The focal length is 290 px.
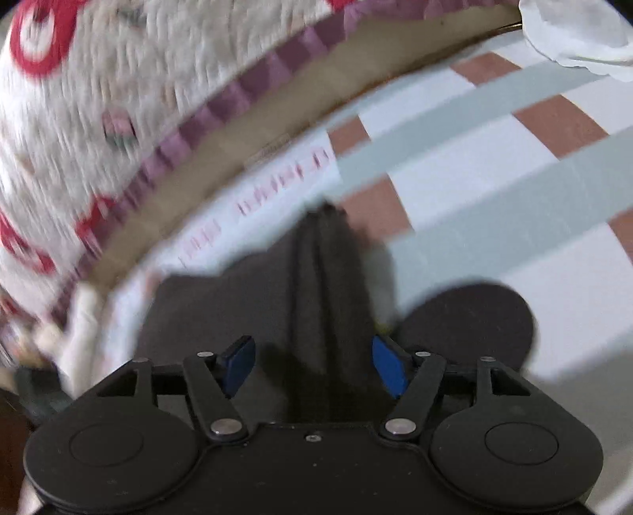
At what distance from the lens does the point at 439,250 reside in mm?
192

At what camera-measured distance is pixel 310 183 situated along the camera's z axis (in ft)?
1.028

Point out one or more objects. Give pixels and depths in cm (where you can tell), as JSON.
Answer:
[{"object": "white cloth", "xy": [577, 35]}, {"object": "purple frill", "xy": [178, 146], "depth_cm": 37.3}]

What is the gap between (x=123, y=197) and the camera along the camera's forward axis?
43.5 cm

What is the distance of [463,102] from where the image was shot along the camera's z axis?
0.235m

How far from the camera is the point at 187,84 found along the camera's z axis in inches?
11.88

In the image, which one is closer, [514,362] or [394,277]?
[514,362]

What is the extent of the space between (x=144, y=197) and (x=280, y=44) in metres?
0.342

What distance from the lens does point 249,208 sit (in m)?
0.364

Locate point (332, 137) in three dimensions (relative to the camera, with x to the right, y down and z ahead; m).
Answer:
(0.025, -0.167, 0.331)

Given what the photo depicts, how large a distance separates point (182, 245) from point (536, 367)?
47.4cm

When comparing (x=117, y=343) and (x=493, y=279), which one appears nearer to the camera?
(x=493, y=279)

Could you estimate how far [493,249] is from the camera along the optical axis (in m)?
0.168

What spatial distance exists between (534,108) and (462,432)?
28.8 centimetres

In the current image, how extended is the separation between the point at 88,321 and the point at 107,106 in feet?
1.638

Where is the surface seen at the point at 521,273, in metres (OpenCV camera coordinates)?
(0.130, -0.001, 0.150)

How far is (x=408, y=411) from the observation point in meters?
0.061

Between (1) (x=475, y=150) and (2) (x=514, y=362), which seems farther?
(1) (x=475, y=150)
